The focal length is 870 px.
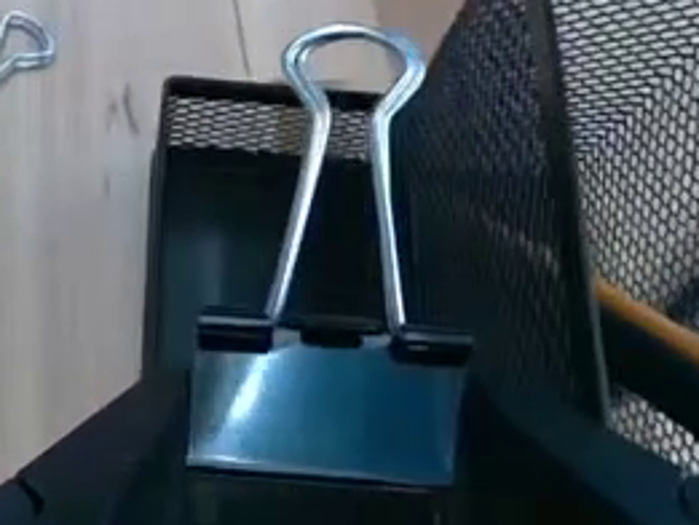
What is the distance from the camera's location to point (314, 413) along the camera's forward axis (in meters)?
0.100

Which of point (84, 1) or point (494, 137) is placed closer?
point (494, 137)

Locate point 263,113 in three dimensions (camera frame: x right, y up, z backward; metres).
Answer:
(-0.021, 0.035, -0.204)

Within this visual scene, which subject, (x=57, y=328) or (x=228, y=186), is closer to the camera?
(x=57, y=328)

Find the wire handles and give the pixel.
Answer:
(314,167)

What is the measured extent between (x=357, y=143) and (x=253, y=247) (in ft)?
0.125

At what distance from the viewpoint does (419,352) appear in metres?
0.104

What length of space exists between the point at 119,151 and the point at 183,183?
0.059 feet

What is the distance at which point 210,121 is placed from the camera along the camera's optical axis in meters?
0.204

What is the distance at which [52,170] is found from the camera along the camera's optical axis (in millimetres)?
201

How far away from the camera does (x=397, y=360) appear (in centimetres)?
10.4

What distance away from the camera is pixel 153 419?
0.280 ft

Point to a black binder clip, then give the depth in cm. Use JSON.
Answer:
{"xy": [333, 400], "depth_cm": 10.1}

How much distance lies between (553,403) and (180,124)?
134 mm

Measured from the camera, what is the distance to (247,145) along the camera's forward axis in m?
0.211

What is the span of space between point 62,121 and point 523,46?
0.390ft

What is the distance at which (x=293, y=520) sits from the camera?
186mm

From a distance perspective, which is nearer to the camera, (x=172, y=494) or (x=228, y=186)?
(x=172, y=494)

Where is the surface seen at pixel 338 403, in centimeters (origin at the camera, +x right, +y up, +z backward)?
(-0.2, -1.6, -10.1)
